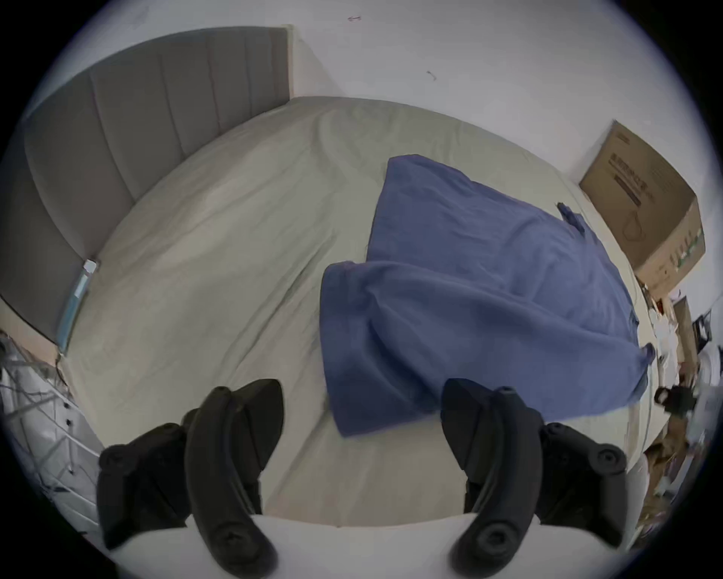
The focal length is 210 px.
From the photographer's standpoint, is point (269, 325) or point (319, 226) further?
point (319, 226)

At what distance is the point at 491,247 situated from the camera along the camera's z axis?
22.8 centimetres

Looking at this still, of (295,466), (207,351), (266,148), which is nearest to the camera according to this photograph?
(295,466)

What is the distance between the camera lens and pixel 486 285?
187 millimetres

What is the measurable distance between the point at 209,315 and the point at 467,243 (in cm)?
27.4

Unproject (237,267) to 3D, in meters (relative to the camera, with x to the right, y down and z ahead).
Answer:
(-0.120, -0.022, 0.183)

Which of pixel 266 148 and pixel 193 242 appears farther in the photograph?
pixel 266 148

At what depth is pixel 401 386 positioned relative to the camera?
138 mm

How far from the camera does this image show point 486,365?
0.15m

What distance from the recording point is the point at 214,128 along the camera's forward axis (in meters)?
0.36

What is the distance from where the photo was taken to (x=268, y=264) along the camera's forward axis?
0.19 meters

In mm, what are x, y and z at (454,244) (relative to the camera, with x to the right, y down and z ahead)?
(103, -51, 222)

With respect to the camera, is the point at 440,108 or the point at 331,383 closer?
the point at 331,383

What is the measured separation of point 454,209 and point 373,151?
191mm

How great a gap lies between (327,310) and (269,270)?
72mm

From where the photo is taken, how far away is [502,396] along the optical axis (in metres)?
0.06

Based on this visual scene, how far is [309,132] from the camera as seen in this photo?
36.8cm

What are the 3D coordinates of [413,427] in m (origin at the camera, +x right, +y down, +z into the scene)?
(0.037, 0.097, 0.129)

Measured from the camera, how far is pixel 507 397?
62 mm

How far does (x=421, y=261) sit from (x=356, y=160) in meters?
0.22

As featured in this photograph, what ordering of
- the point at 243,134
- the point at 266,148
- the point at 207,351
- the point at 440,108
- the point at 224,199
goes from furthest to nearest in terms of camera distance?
the point at 440,108
the point at 243,134
the point at 266,148
the point at 224,199
the point at 207,351

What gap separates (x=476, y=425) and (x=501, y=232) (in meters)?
0.27

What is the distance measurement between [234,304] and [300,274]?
0.06 m
